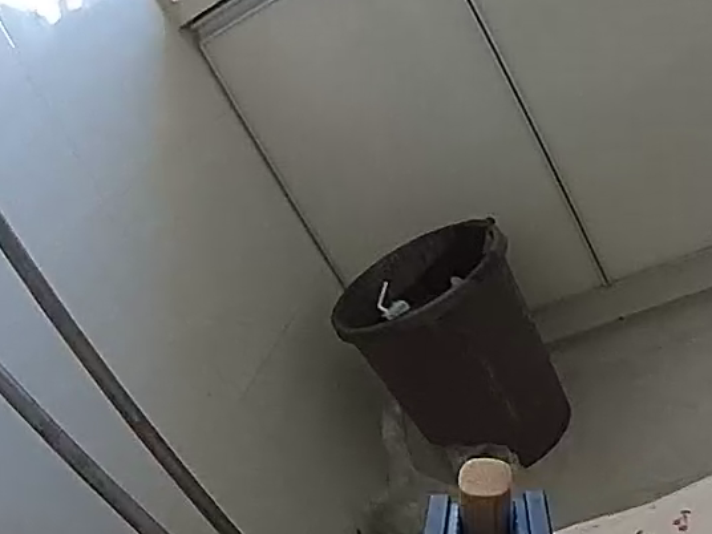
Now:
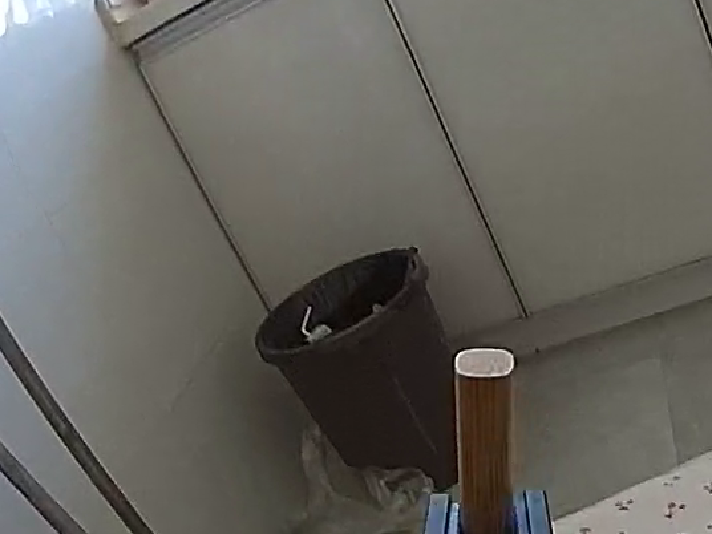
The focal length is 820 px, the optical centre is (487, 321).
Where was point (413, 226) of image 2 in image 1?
[489, 196]
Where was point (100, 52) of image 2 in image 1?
[157, 33]
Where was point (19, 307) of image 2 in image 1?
[84, 296]
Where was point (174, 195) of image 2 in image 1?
[241, 175]
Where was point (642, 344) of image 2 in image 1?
out of view
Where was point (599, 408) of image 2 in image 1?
[685, 378]
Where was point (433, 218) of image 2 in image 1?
[509, 186]
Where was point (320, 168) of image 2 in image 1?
[390, 140]
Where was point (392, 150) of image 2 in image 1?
[464, 119]
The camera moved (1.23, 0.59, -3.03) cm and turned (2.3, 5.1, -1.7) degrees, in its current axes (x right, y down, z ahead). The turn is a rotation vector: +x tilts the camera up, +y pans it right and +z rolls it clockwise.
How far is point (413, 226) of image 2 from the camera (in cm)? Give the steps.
Same point in image 1: (489, 196)
Lens distortion: small
With the camera's turn undone = (489, 196) rotated by (-2.3, -5.1, 1.7) degrees = (419, 228)
Parallax in x = 419 − 413 = 6 px, too small to triangulate
Depth ≈ 123.8 cm
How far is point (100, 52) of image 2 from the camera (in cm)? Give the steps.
Same point in image 1: (157, 33)
Lens distortion: too large to triangulate
Depth ≈ 105.3 cm
